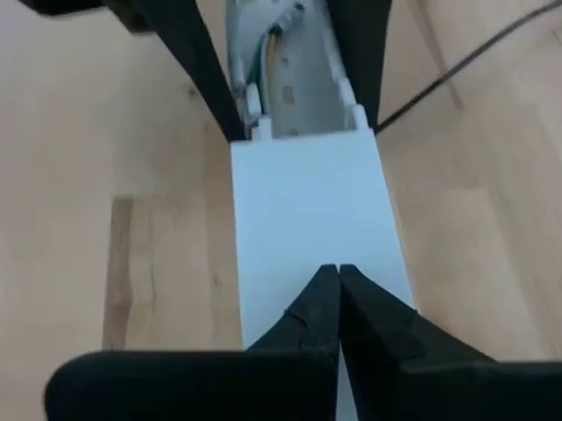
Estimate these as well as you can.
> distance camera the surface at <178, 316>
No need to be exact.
14 cm
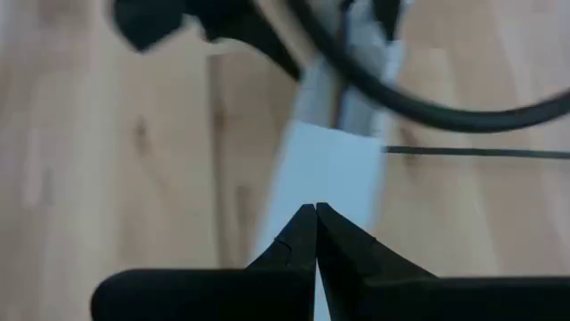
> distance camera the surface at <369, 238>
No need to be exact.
8 cm
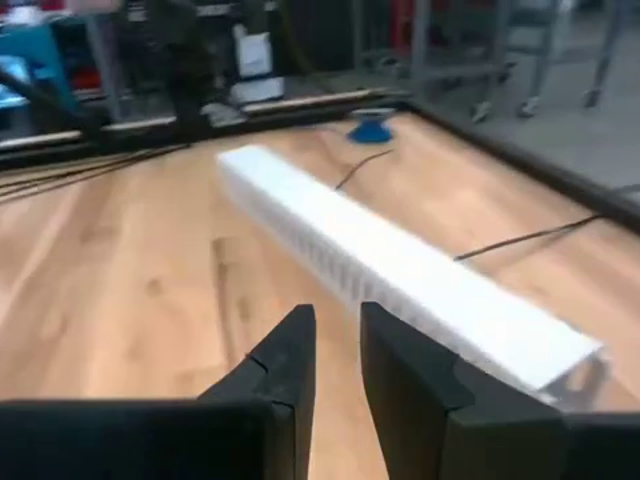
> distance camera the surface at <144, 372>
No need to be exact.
27 cm
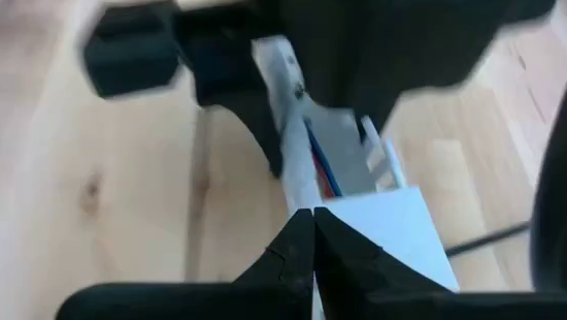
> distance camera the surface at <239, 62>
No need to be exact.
14 cm
